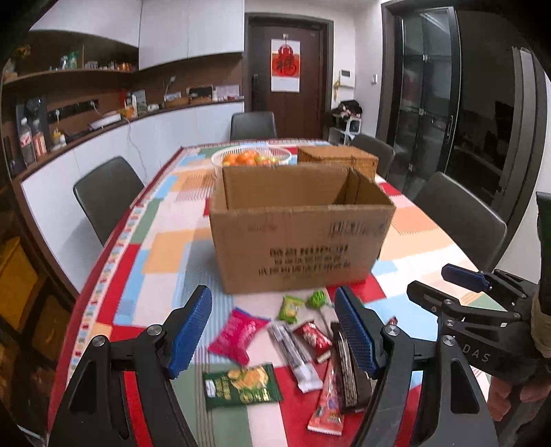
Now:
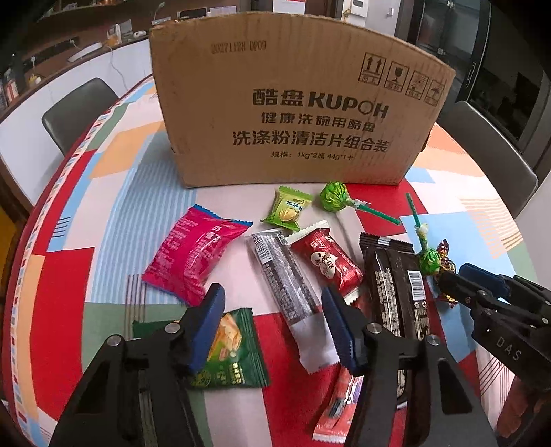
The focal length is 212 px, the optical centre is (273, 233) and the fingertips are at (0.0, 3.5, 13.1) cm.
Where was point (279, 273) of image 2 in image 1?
[286, 345]
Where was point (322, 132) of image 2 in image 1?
[309, 265]
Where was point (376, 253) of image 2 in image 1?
[340, 332]
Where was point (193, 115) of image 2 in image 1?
[236, 261]
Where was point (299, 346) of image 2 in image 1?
[298, 380]
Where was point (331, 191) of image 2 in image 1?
[315, 297]
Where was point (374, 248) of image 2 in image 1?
[338, 329]
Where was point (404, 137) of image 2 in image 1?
[361, 257]
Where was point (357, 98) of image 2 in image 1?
[328, 245]
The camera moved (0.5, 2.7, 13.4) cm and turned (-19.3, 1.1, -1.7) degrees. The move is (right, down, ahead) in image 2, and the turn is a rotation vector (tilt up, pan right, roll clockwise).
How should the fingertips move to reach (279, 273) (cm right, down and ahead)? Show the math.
Same point in image 1: (286, 345)
Lens distortion: too large to triangulate
Depth by eye ≈ 13.5 cm
Right of the camera = (x - centre x) × depth / focal length = (279 - 273) × 13.5 / 212 = 0.4 cm
Down from the camera = (y - centre y) × depth / focal length = (273 - 233) × 13.5 / 212 = 2.5 cm
Offset = (right, down, depth) - fingertips = (0.4, 2.5, 13.5) - (0.0, 3.5, 13.1) = (0.4, -1.0, 0.4) cm
Between the fingers? maybe
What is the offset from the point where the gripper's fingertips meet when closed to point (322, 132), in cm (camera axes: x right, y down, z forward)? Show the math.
Same point in image 1: (309, 265)
Lens distortion: too large to triangulate
Depth by eye ≈ 14.8 cm
Right of the camera ≈ 3.8 cm
Down from the camera ≈ -7.8 cm
Offset = (right, down, depth) - fingertips = (3.8, -7.8, 14.8) - (0.0, 3.5, 13.1) = (3.8, -11.3, 1.7) cm
Between the fingers? no
